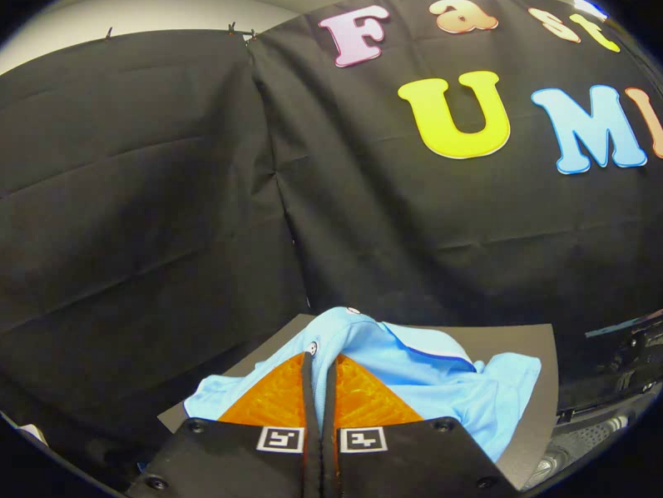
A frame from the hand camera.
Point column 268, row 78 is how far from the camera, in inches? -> 29.9
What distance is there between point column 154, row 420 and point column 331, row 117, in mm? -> 1177
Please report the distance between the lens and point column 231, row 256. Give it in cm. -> 71.9
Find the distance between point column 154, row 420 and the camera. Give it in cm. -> 48.6
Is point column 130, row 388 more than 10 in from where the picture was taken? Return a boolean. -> true
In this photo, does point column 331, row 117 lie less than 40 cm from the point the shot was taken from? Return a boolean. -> false
